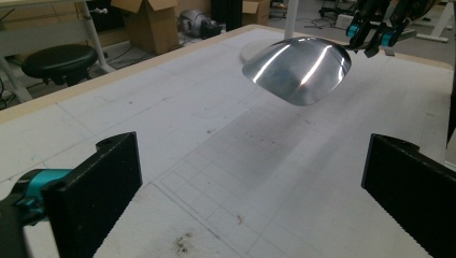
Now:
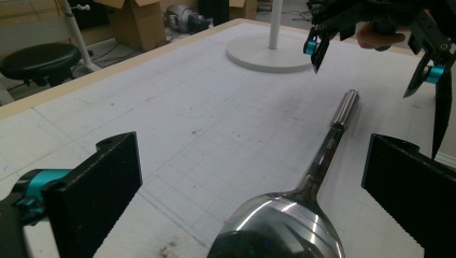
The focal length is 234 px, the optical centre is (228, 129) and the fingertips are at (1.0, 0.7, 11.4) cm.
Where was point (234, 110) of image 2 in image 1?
[248, 111]
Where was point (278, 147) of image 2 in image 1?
[290, 149]
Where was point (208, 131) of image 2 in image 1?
[222, 131]
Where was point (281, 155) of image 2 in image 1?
[293, 156]
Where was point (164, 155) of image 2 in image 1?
[179, 152]
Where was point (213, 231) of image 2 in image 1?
[227, 225]
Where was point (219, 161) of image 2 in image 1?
[233, 160]
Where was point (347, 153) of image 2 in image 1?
[359, 156]
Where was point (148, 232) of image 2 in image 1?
[165, 223]
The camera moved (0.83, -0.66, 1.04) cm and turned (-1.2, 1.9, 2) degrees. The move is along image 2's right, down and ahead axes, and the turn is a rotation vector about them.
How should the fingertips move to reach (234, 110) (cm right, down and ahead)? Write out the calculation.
Same point in image 1: (248, 111)
Lens distortion: small
With the camera's turn undone = (248, 111) rotated by (1.2, -1.9, -2) degrees = (240, 106)
Shift in x = 240 − 234 = 6 px, too small to triangulate
Depth by eye ≈ 35.6 cm
Right of the camera = (x − centre x) × depth ÷ focal length = (234 − 228) × 35.6 ÷ 234 = 0.9 cm
Down from the camera = (y − centre y) × depth ÷ focal length = (110 − 129) × 35.6 ÷ 234 = -2.9 cm
From the fingertips = (right, down, depth) − fingertips = (0.9, -2.9, 35.6) − (1.0, 0.7, 11.4) = (-0.1, -3.6, 24.2) cm
Is that point where the fingertips would close? no
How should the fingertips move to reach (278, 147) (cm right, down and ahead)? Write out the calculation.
Same point in image 1: (290, 149)
Lens distortion: small
With the camera's turn undone = (290, 149) rotated by (1.2, -1.9, -2) degrees = (282, 142)
Shift in y = 142 − 147 = -5 px, too small to triangulate
Depth by eye ≈ 29.3 cm
Right of the camera ≈ 6.2 cm
Down from the camera ≈ 2.4 cm
From the fingertips = (right, down, depth) − fingertips = (6.2, 2.4, 29.3) − (1.0, 0.7, 11.4) = (5.2, 1.7, 17.9) cm
Is that point where the fingertips would close? no
